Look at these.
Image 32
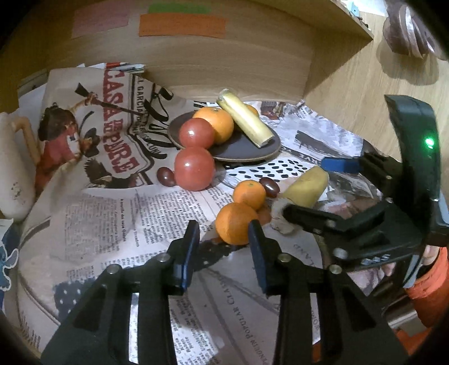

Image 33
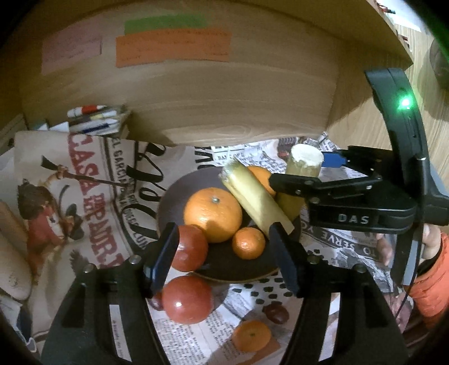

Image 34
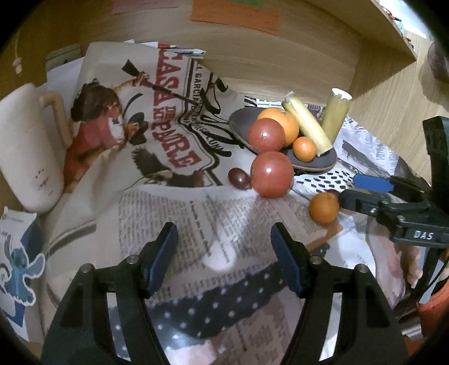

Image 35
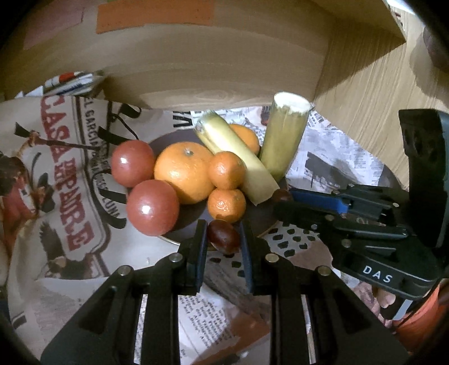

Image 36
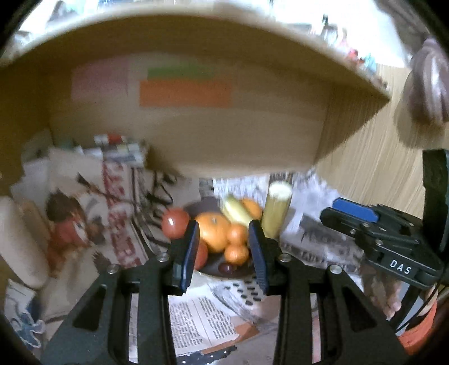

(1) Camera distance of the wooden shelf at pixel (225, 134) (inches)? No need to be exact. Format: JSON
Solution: {"value_in": 16}
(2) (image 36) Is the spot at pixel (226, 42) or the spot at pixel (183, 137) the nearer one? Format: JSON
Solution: {"value": "spot at pixel (226, 42)"}
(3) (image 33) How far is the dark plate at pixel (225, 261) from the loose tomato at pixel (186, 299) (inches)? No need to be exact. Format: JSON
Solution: {"value_in": 3}
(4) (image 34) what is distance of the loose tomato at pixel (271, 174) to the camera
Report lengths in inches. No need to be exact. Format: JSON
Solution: {"value_in": 6}
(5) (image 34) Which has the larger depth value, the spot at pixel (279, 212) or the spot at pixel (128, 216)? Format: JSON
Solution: {"value": "spot at pixel (279, 212)"}
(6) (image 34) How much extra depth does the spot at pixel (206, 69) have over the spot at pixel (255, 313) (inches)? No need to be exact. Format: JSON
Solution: {"value_in": 6}
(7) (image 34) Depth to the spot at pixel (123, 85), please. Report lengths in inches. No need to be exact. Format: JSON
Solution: {"value_in": 8}
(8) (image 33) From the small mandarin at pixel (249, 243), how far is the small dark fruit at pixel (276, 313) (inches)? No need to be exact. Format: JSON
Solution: {"value_in": 3}
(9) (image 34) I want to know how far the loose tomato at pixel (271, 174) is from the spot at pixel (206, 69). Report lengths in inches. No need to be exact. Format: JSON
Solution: {"value_in": 9}
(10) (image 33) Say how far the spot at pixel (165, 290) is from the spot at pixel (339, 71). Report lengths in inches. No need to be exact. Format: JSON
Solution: {"value_in": 22}
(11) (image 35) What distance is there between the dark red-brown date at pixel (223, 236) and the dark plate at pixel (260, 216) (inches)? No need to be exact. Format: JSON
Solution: {"value_in": 3}
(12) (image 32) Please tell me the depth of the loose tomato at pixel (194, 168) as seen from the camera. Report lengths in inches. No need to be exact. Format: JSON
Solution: {"value_in": 7}
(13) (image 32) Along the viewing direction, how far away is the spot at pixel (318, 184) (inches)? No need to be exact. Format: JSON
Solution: {"value_in": 7}
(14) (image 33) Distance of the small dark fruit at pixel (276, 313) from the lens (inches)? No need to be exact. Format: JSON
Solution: {"value_in": 5}
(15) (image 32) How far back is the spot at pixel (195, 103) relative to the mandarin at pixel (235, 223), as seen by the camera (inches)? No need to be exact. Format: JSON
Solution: {"value_in": 11}
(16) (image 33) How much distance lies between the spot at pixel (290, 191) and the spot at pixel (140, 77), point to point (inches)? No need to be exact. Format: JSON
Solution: {"value_in": 12}
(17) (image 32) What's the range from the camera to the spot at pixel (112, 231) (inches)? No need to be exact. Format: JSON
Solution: {"value_in": 5}
